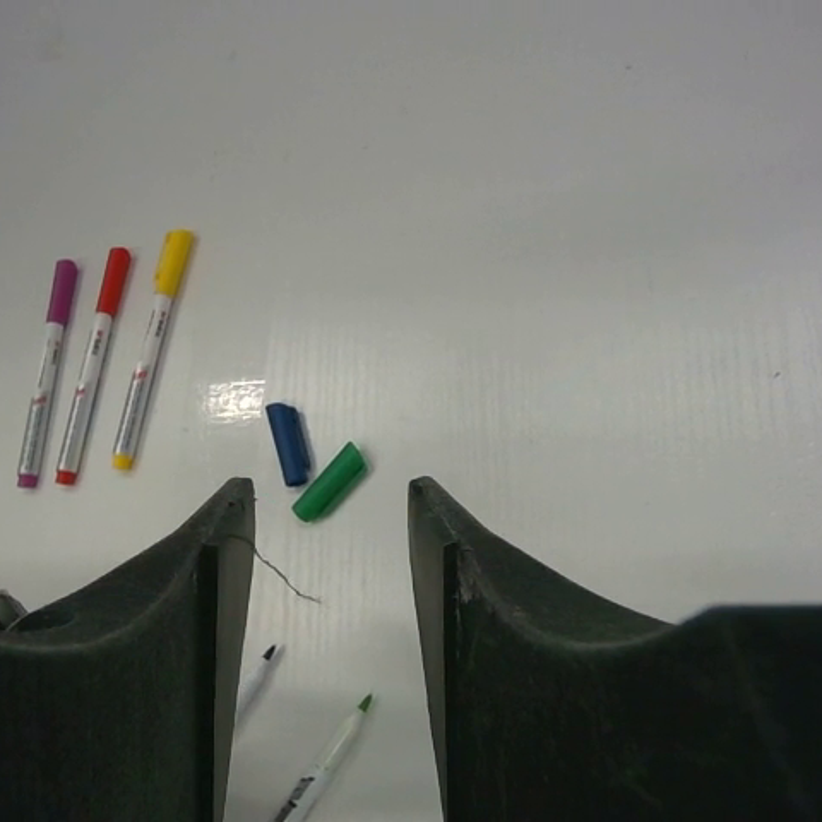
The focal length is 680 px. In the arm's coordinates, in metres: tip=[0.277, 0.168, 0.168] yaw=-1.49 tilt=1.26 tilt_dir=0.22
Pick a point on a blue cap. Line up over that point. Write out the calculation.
Blue cap: at (283, 418)
Spot straight below the gripper: (474, 567)
Error right in the picture ≈ -0.084 m
Error up in the picture ≈ 0.074 m
Picture right, in the arm's axes = (cos(yaw), sin(yaw)) = (cos(-1.49), sin(-1.49)) = (0.081, -0.997)
Picture up, in the arm's axes = (-sin(yaw), cos(yaw)) = (0.997, 0.081)
Move = error right * picture right + error up * picture up = -0.084 * (0.081, -0.997) + 0.074 * (0.997, 0.081) = (0.067, 0.090) m
New position = tip + move = (0.277, 0.168) + (0.067, 0.090) = (0.344, 0.258) m
Distance to move = sqrt(0.067^2 + 0.090^2) = 0.112 m
Already lined up (within 0.02 m)? 0.112 >= 0.02, so no
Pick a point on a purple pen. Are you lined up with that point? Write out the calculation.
Purple pen: at (67, 273)
Spot straight below the gripper: (474, 567)
Error right in the picture ≈ -0.234 m
Error up in the picture ≈ 0.187 m
Picture right, in the arm's axes = (cos(yaw), sin(yaw)) = (cos(-1.49), sin(-1.49)) = (0.081, -0.997)
Picture up, in the arm's axes = (-sin(yaw), cos(yaw)) = (0.997, 0.081)
Move = error right * picture right + error up * picture up = -0.234 * (0.081, -0.997) + 0.187 * (0.997, 0.081) = (0.167, 0.248) m
New position = tip + move = (0.277, 0.168) + (0.167, 0.248) = (0.444, 0.416) m
Distance to move = sqrt(0.167^2 + 0.248^2) = 0.299 m
Lined up (within 0.02 m)? 0.299 >= 0.02, so no
